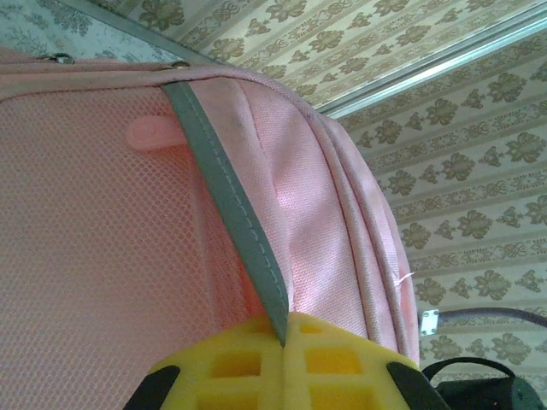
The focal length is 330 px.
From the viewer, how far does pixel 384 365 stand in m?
0.063

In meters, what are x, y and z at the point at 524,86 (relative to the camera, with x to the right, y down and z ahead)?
(0.538, -0.258, 0.715)

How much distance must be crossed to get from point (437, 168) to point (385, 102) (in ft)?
0.733

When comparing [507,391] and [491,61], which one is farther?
[491,61]

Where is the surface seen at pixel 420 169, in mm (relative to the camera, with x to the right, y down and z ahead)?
(364, -91, 835)

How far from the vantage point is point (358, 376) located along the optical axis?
6.0 centimetres

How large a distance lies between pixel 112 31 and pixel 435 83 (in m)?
0.721

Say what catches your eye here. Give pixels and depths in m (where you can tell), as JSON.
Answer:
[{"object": "bag", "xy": [102, 256]}, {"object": "grey strip", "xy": [231, 222]}, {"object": "patterned wall", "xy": [461, 171], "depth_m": 0.784}]

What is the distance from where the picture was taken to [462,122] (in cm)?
78.2

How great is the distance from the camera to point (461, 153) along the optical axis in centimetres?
78.5

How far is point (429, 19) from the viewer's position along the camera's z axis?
0.647 meters

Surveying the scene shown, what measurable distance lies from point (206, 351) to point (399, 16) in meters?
0.718

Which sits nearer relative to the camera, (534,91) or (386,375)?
(386,375)

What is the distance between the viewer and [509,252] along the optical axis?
0.733 m

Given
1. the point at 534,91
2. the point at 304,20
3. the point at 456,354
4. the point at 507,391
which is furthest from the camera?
the point at 456,354

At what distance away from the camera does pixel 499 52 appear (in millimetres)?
739

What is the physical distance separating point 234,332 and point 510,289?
85.7cm

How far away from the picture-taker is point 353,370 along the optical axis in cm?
6.9
